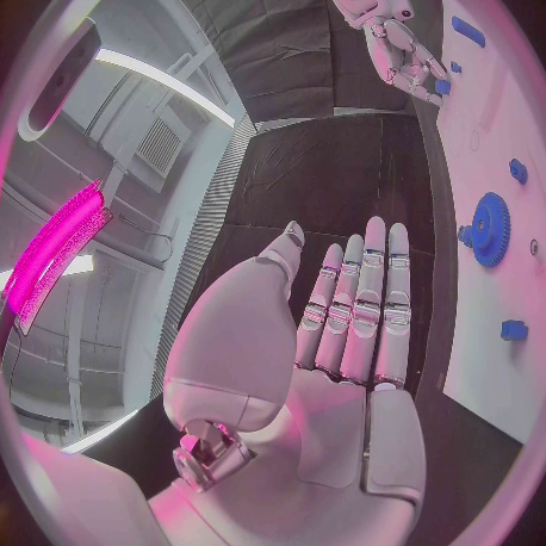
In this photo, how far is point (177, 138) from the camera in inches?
75.26

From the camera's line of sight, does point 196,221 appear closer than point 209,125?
Yes

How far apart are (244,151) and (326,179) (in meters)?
0.85

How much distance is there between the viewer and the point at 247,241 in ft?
3.27

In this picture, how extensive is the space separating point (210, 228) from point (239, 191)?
397mm

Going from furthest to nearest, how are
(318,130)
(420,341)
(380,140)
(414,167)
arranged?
(318,130), (380,140), (414,167), (420,341)

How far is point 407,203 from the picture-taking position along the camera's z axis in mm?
565

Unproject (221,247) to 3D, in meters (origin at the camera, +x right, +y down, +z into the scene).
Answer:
(-0.372, -0.147, 1.118)

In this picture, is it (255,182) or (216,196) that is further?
(216,196)

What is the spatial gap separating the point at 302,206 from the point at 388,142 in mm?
601

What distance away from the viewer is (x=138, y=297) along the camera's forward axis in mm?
1777

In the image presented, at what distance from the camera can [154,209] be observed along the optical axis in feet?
6.62

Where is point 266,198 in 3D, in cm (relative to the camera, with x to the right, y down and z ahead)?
(-4.5, -38.7, 100.4)

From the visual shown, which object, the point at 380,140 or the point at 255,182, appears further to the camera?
the point at 255,182

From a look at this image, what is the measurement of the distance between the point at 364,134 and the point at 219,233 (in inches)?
44.07

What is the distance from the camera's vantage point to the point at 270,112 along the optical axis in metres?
1.13

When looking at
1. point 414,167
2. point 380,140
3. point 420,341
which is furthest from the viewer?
point 380,140

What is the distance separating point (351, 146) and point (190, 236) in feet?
4.99

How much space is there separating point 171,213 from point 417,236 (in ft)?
8.04

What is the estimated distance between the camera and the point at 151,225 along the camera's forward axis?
198.7 cm

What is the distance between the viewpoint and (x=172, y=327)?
1339mm

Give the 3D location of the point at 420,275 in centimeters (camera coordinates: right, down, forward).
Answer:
(61.8, 0.9, 50.6)

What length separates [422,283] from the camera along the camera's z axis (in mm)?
494
